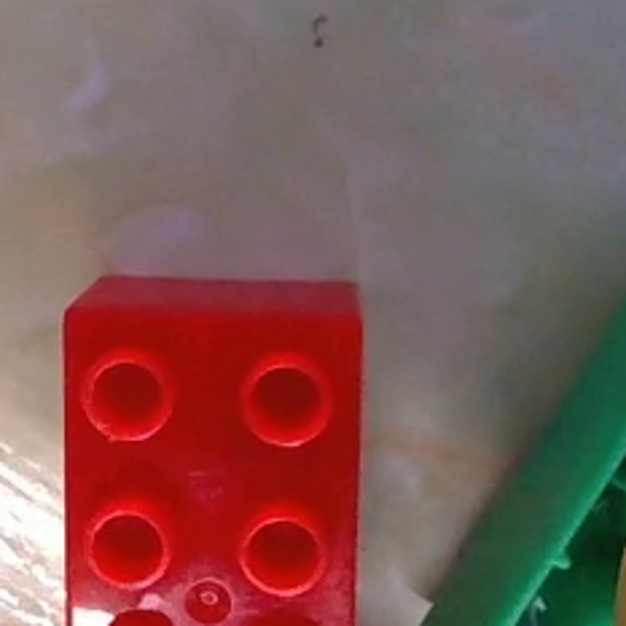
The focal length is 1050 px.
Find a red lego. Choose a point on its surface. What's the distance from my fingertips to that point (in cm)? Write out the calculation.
Where the fingertips would meet: at (285, 594), depth ≈ 9.3 cm
Red lego: at (213, 390), depth ≈ 10.7 cm
Ahead = object depth − fingertip depth = 10.7 − 9.3 = 1.4 cm
Right of the fingertips ≈ -0.7 cm
Down from the fingertips ≈ -1.5 cm
Straight-line distance = √(ahead² + right² + down²) = √(1.4² + (-0.7)² + (-1.5)²) = 2.2 cm
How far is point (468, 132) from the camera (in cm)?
12.4
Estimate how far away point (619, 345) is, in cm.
11.8
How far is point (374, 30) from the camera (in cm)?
12.3
